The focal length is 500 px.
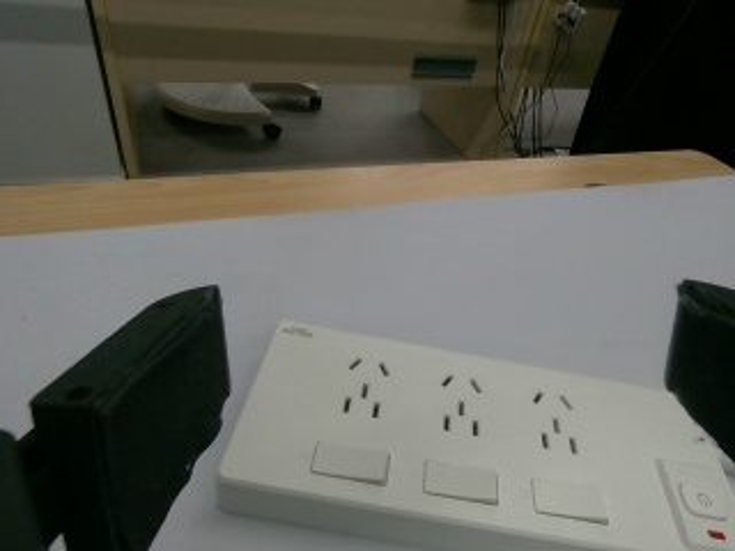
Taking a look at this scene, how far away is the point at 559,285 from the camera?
1.123 feet

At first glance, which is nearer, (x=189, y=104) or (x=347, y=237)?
(x=347, y=237)

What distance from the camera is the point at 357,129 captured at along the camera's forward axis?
1923 mm

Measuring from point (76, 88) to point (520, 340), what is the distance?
1.24 m

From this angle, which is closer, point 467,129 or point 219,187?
point 219,187

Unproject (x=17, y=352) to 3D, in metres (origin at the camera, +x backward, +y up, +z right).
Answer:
(-0.246, -0.037, -0.167)

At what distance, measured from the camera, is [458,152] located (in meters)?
1.89

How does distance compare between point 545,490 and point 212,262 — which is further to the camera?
point 212,262

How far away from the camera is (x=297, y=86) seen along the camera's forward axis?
194.7 cm

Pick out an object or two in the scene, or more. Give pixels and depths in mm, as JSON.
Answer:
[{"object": "strip", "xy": [472, 448], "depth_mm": 207}]

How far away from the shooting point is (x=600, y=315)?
0.32 m

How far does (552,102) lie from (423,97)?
0.62m

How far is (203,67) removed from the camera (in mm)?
1283

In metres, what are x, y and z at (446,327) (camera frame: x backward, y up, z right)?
(-0.297, -0.031, 0.048)

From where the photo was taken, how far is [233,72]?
131.3cm

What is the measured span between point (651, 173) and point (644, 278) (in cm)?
26.3

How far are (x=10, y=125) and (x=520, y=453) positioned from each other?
1361 mm

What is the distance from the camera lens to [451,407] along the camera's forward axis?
0.728 ft
